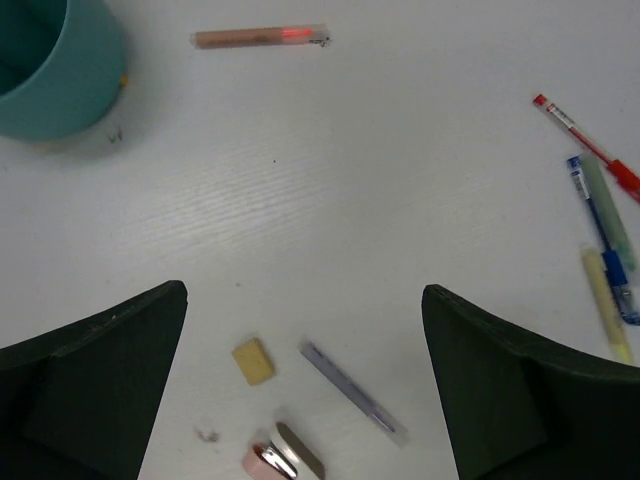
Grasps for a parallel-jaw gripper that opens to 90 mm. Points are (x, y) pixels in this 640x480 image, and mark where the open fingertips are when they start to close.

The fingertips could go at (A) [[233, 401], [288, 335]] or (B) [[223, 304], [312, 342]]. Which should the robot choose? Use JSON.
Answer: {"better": "A", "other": "misses"}

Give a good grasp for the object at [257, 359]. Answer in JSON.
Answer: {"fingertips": [[231, 373], [276, 346]]}

